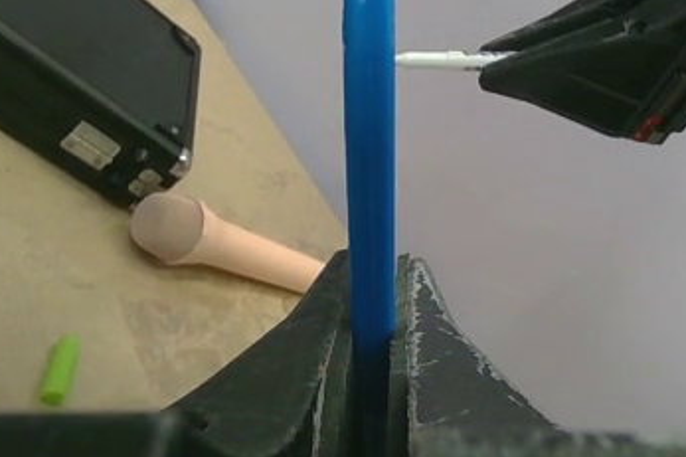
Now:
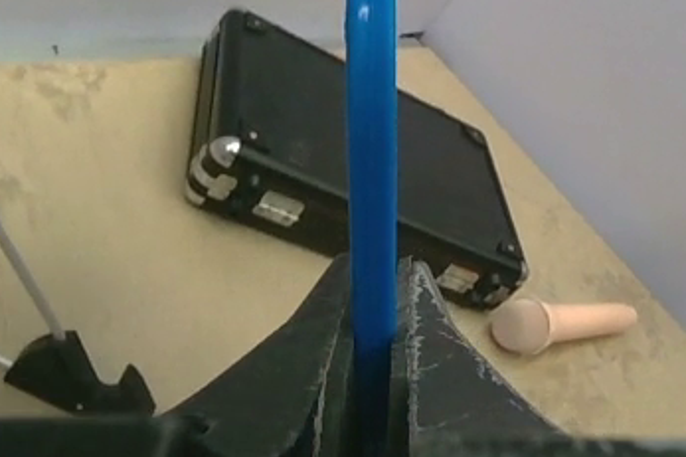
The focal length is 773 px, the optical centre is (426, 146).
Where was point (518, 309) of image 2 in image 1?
[168, 203]
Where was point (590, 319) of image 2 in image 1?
[275, 258]
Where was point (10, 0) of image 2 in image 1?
out of view
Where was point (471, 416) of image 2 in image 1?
on the gripper
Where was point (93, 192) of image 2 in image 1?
out of view
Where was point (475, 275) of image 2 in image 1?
[116, 147]
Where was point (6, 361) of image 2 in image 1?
out of view
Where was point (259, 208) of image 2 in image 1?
out of view
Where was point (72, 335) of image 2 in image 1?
out of view
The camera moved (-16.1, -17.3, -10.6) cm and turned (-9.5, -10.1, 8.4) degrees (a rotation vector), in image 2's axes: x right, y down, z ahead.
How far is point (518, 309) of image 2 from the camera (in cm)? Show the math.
Same point in image 1: (168, 203)
Lens distortion: small
Without the rotation = (168, 203) rotated by (9.5, 10.1, -8.4) degrees = (314, 101)
Disparity in y = 101 − 309 = -208 px
Pixels from centre = 101 − 146 = -45 px
Depth = (focal length × move down − pixels from centre × move ahead) / disparity = (773 × (-17.3) − (-45) × (-10.6)) / (-208) = (-13372.9 − 477) / (-208) = -13849.9 / (-208) = 66.6 cm
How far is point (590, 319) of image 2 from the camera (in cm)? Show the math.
Same point in image 1: (275, 258)
Lens distortion: small
Without the rotation = (275, 258) rotated by (9.5, 10.1, -8.4) degrees = (422, 139)
Disparity in y = 139 − 319 = -180 px
Pixels from centre = 139 − 146 = -7 px
Depth = (focal length × move down − pixels from centre × move ahead) / disparity = (773 × (-17.3) − (-7) × (-10.6)) / (-180) = (-13372.9 − 74.2) / (-180) = -13447.1 / (-180) = 74.7 cm
